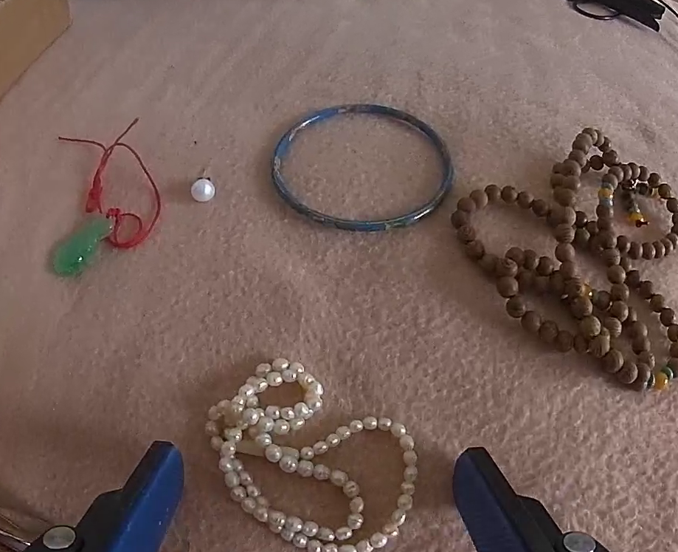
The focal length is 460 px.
Subtracting the depth of point (384,299) from that of point (209,89) gives 6.7 cm.
In this photo, of point (412,14) and point (662,444), the more distant one is point (412,14).
Along the camera's viewing axis, point (441,257) is 15.1 cm out.
Looking at point (569,56) and point (114,227), what sits nearer the lens is point (114,227).
Taking depth into account, point (384,299) and point (441,257) are 2.6 cm apart.
